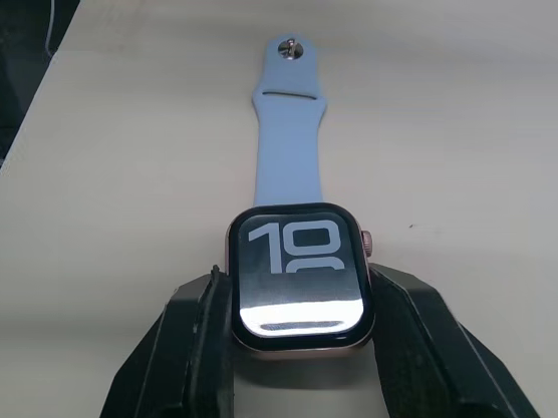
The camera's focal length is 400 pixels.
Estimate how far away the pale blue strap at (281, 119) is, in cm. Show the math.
Actual size ≈ 2.1 cm
Endpoints: (259, 119), (320, 119)
Size in pixels = 320 − 259 = 61 px
Distance = focal length × actual size / size in pixels = 400 × 2.1 / 61 = 13.8 cm
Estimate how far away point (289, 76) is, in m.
0.15
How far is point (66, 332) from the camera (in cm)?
9.6
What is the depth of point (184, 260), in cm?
10.9
